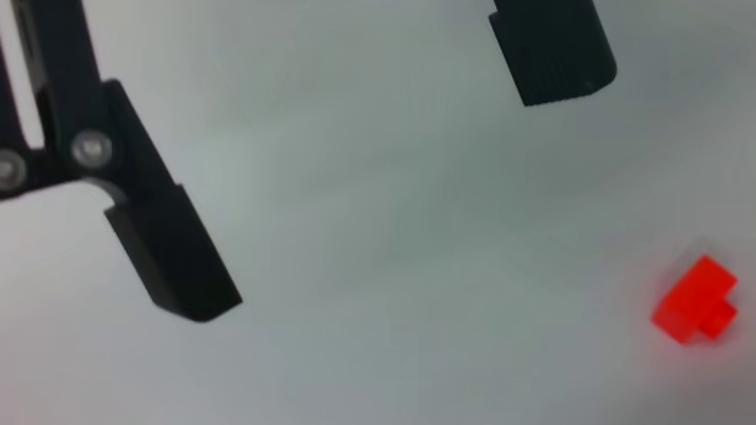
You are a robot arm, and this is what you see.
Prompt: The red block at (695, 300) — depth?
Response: 19.8 cm

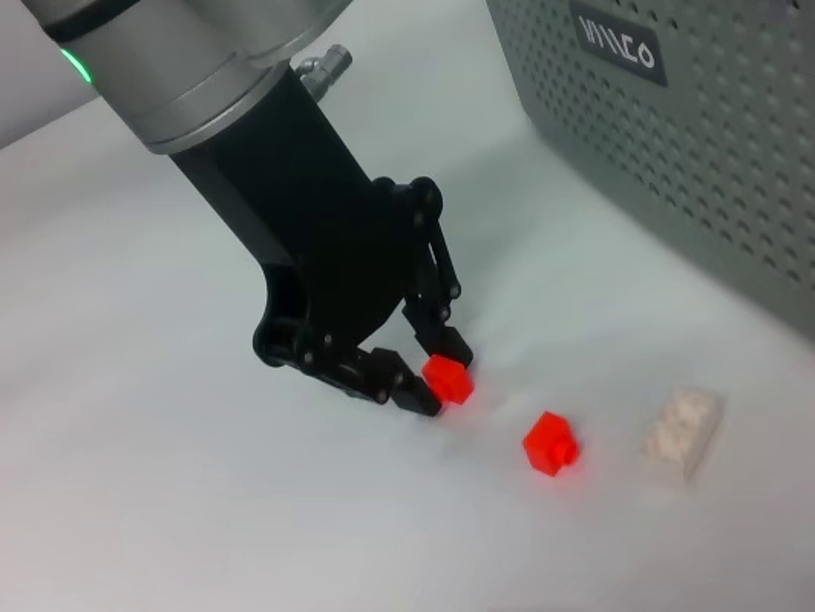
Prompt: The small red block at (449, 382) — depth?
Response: 36.4 cm

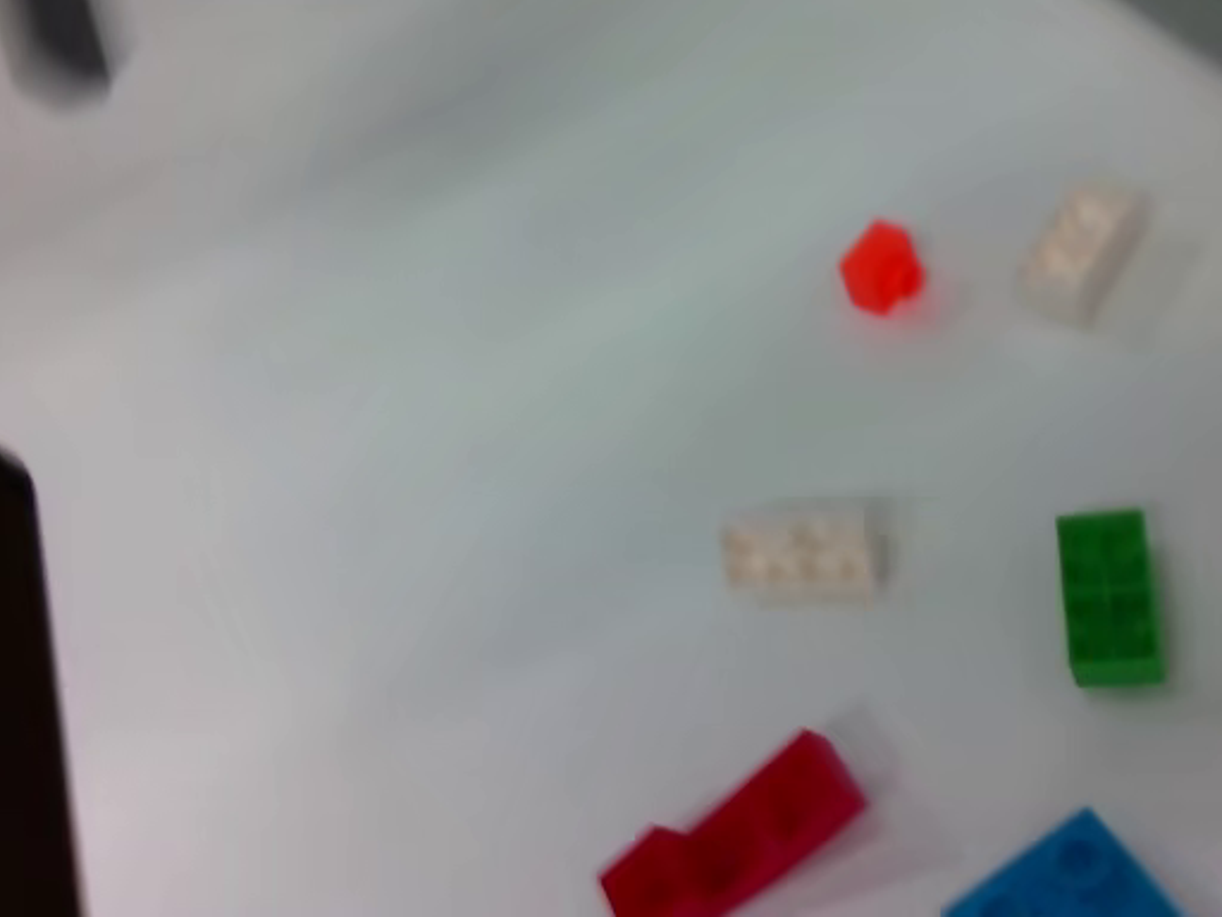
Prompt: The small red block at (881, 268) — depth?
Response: 33.4 cm

